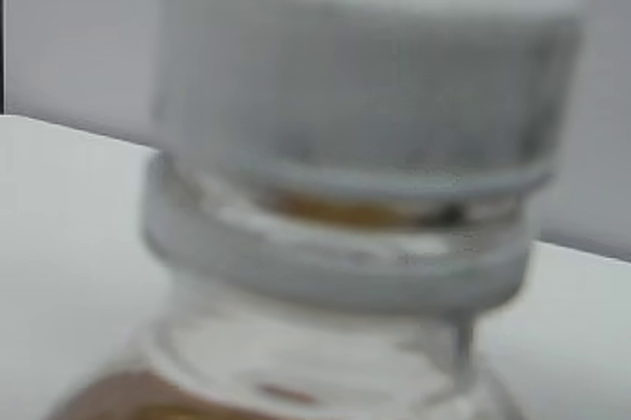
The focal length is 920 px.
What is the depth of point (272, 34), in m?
0.572
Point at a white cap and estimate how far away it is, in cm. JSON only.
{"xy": [349, 74], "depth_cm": 57.2}
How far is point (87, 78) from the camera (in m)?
0.736
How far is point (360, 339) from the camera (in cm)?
46.8
